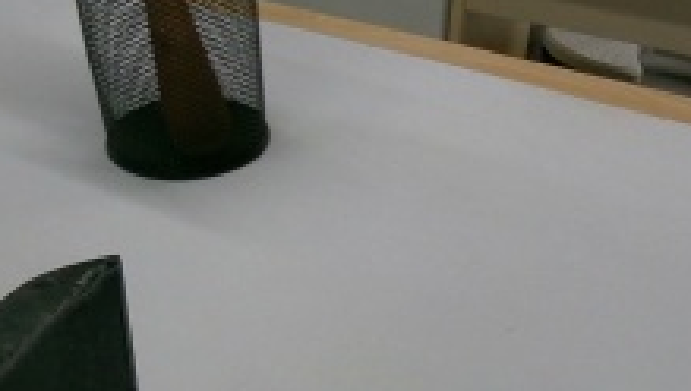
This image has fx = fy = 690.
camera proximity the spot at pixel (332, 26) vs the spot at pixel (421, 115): the spot at pixel (421, 115)
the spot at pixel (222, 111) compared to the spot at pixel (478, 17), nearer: the spot at pixel (222, 111)
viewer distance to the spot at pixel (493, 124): 39 centimeters
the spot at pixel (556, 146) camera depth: 37 centimeters
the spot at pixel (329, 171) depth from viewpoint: 34 centimeters
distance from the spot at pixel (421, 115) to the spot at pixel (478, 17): 133 centimeters
